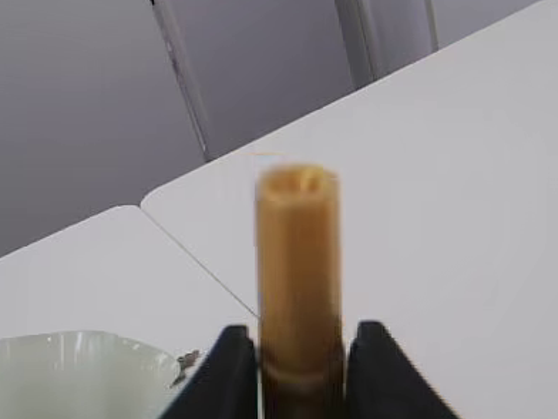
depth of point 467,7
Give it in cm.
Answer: 107.8 centimeters
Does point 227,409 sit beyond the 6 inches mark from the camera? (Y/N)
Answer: N
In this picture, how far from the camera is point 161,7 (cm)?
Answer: 109.3 centimeters
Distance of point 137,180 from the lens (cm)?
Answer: 116.1 centimeters
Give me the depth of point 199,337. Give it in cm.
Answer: 46.8 centimeters
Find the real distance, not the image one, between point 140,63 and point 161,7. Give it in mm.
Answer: 92 millimeters
